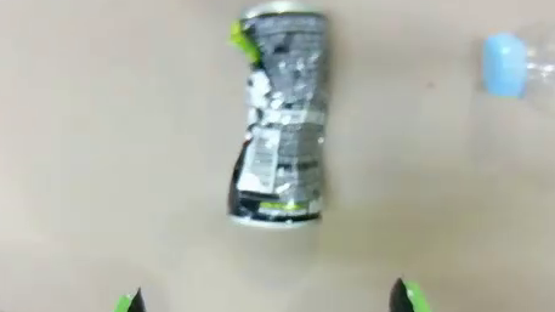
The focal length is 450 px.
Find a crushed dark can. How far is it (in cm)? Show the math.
Position in the image: (276, 188)
Edges: (276, 227), (281, 0)
Apparent size = √((281 - 276)² + (227 - 0)²) = 227 px
Actual size ≈ 11.1 cm
Distance from the camera = focal length · actual size / apparent size = 450 · 11.1 / 227 = 22.0 cm
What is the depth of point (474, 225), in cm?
23.0
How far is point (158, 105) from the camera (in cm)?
28.0
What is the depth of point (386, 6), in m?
0.229
